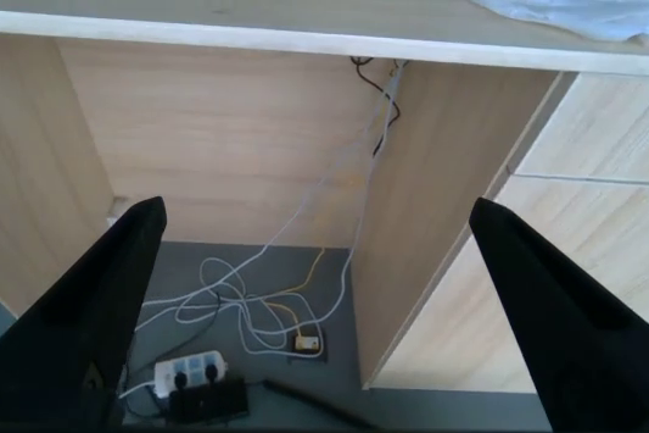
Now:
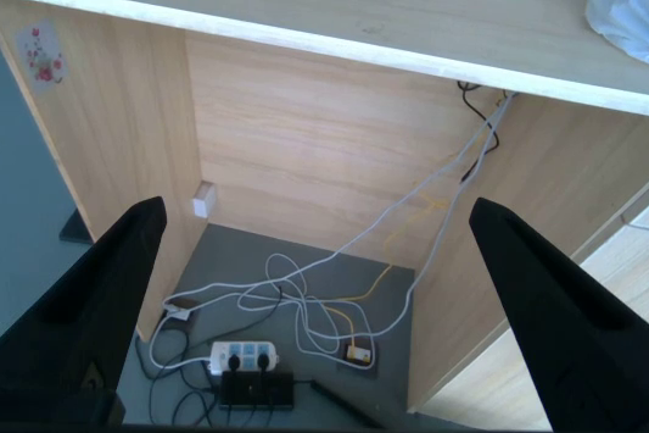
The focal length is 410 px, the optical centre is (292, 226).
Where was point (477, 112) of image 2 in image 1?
[374, 85]
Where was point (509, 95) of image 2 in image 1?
[400, 64]
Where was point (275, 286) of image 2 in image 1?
[212, 291]
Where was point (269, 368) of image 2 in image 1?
[218, 378]
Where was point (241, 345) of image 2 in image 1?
[186, 361]
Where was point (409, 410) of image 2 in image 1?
[364, 387]
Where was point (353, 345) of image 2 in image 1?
[300, 336]
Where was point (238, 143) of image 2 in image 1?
[142, 152]
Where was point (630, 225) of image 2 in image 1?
[514, 174]
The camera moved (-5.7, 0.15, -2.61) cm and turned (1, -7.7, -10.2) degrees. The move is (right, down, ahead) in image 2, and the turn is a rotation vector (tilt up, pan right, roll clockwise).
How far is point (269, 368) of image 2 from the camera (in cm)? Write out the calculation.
Same point in image 1: (218, 378)
Lens distortion: small
Without the rotation = (218, 378) rotated by (-1, 7.7, 10.2) degrees = (247, 373)
Disparity in x = 247 - 269 = -22 px
Pixels from centre = 247 - 292 = -45 px
Depth = (focal length × move right - pixels from centre × move ahead) / disparity = (410 × (-5.7) - (-45) × (-2.61)) / (-22) = (-2337 - 117.45) / (-22) = -2454.45 / (-22) = 111.6 cm
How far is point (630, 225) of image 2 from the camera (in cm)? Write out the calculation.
Same point in image 1: (514, 174)
Lens distortion: small
Without the rotation = (514, 174) rotated by (-1, 7.7, 10.2) degrees = (597, 226)
Disparity in x = 597 - 630 = -33 px
Pixels from centre = 597 - 292 = 305 px
Depth = (focal length × move right - pixels from centre × move ahead) / disparity = (410 × (-5.7) - 305 × (-2.61)) / (-33) = (-2337 - (-796.05)) / (-33) = -1540.95 / (-33) = 46.7 cm
